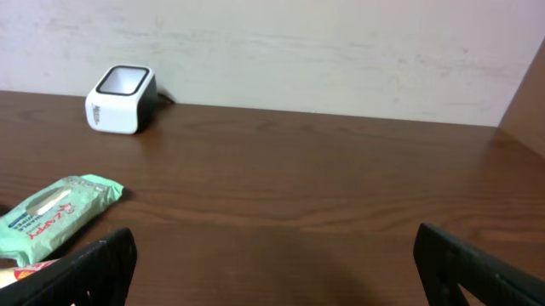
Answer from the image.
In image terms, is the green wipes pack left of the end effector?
yes
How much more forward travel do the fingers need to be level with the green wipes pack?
13.1 centimeters in the pointing direction.
